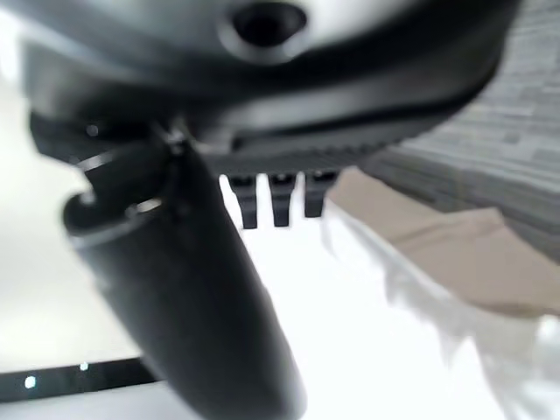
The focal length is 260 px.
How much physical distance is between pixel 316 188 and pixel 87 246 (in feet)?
0.37

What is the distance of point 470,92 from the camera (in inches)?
2.37

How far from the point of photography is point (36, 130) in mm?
60

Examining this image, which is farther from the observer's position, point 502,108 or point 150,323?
point 502,108

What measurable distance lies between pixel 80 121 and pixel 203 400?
3.26 inches

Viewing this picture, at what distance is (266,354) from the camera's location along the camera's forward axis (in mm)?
84

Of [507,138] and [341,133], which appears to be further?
[507,138]

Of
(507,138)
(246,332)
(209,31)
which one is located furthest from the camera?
(507,138)

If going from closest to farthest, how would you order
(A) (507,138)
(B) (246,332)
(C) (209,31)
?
1. (C) (209,31)
2. (B) (246,332)
3. (A) (507,138)

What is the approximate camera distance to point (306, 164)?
0.269 ft

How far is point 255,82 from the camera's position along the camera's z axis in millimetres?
56

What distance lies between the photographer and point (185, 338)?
6.9cm

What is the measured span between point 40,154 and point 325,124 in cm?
6.8

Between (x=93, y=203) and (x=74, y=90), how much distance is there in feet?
0.08

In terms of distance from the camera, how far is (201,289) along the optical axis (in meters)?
0.07

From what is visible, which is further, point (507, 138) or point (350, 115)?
point (507, 138)

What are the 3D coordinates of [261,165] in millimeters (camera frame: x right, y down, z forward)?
(-6, -17, 85)

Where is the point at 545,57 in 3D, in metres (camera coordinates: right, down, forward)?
(0.657, -0.398, 0.633)

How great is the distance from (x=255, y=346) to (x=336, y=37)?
83 mm

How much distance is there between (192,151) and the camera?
6.8 cm

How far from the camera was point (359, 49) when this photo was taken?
0.06m

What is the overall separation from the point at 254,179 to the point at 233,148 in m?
0.08

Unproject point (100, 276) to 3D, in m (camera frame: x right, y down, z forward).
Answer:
(-0.042, 0.013, 0.062)
